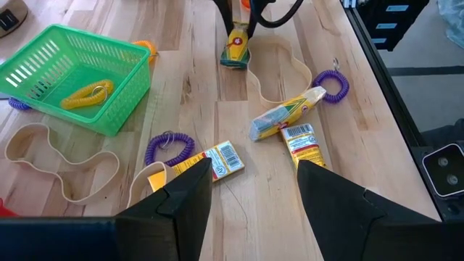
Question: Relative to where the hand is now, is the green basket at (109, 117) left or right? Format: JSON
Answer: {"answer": "left"}

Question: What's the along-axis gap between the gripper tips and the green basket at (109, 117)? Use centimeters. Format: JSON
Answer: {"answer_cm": 14.7}

